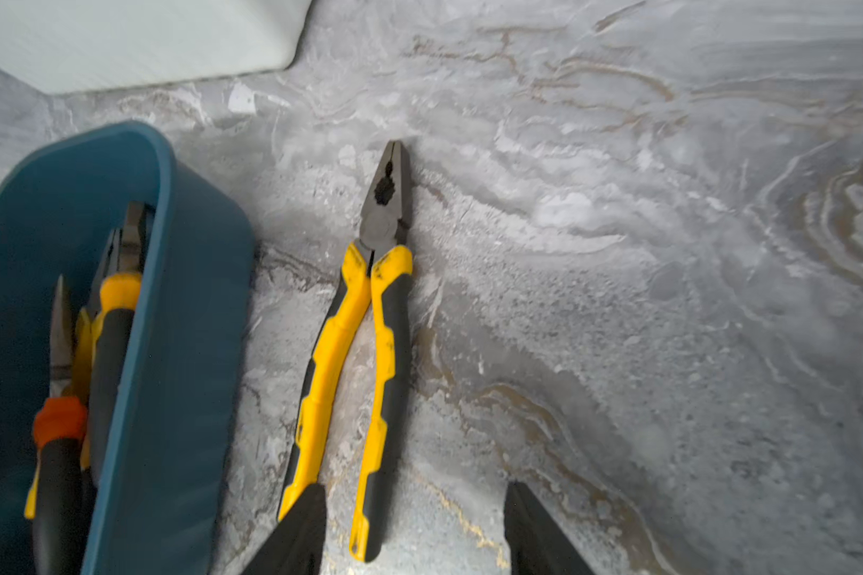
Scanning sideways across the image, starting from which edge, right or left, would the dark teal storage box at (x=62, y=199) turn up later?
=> right
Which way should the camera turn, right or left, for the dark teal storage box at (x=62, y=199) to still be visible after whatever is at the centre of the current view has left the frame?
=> left
